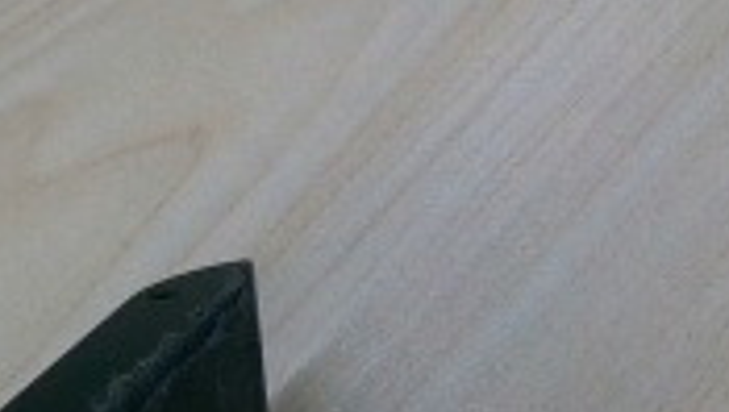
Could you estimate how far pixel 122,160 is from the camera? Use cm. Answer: Around 13.3 cm.
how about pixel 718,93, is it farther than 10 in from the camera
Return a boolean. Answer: false
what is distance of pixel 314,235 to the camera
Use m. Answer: About 0.122 m from the camera.
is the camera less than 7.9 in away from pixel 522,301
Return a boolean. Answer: true
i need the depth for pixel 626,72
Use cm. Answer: Around 12.7 cm.
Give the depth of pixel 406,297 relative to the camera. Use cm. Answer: Around 11.5 cm.
